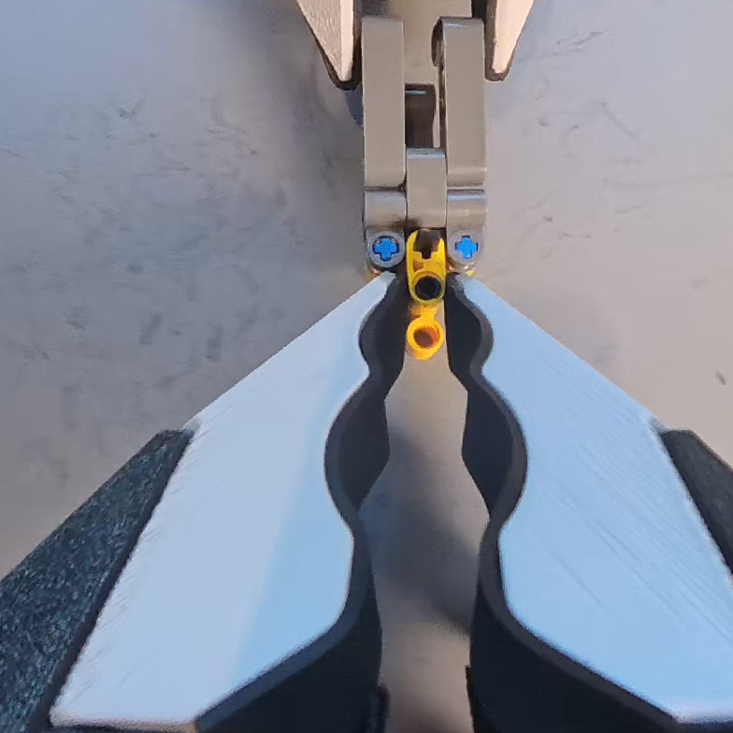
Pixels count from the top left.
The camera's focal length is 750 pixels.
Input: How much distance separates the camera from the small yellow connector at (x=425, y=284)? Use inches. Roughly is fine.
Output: Approximately 6 in
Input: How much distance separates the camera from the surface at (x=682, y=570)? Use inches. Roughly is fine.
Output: Approximately 3 in
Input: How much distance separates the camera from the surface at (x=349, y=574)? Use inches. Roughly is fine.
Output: Approximately 3 in
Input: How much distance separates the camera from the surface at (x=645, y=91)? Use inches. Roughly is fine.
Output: Approximately 7 in
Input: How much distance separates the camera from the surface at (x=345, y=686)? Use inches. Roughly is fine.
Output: Approximately 3 in
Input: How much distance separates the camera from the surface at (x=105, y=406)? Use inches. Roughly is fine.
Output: Approximately 6 in
